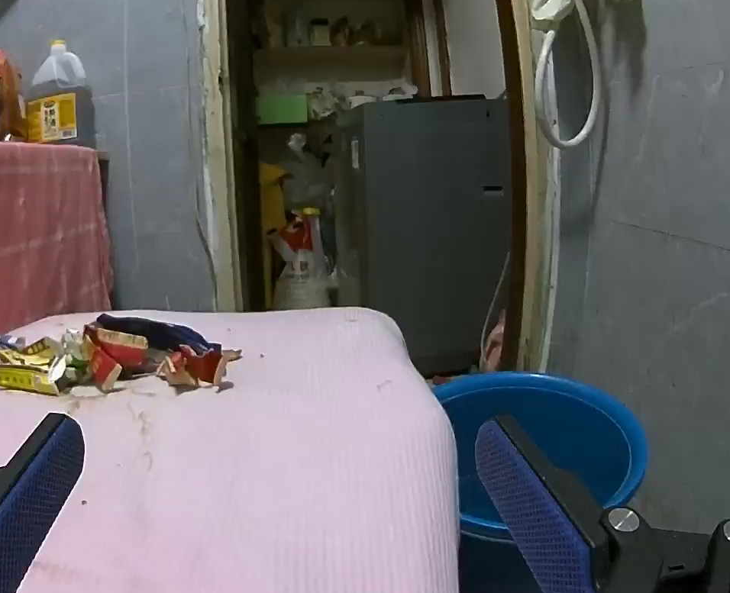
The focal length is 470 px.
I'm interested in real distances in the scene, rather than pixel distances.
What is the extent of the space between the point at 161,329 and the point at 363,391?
0.173 m

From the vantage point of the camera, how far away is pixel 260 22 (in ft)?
6.256

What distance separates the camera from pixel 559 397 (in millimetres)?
518

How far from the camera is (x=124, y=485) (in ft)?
0.712

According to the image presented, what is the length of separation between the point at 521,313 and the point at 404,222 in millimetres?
431

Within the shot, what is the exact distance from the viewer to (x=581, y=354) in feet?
3.519

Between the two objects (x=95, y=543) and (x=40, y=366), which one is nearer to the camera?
(x=95, y=543)

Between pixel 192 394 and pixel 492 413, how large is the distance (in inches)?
14.62

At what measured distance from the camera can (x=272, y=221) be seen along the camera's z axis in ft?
6.013

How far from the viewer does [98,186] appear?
75.7 cm

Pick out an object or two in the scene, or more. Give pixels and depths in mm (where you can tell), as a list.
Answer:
- oil jug [59, 94]: 699 mm
- blue plastic basin [554, 443]
- grey appliance [423, 222]: 1342 mm

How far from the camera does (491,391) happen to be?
1.782 feet

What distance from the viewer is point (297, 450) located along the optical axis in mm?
270

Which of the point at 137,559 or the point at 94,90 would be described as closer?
the point at 137,559

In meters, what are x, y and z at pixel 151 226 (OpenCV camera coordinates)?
(-0.429, -0.143, 0.876)

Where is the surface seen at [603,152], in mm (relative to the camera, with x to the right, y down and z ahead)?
(545, -307, 916)

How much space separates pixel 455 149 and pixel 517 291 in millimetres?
462

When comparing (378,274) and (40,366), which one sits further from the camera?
(378,274)
